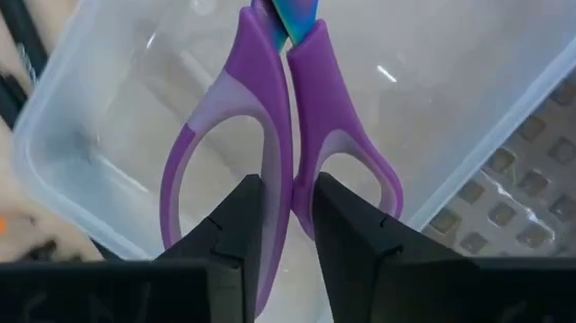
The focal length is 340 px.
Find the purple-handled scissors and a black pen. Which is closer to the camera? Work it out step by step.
Purple-handled scissors: at (247, 92), depth ≈ 8.9 cm
Black pen: at (7, 1), depth ≈ 14.3 cm
Compare the depths: 8.9 < 14.3
Closer: purple-handled scissors
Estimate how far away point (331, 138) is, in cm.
9.6
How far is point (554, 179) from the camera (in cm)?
14.0
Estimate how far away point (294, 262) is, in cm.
16.2
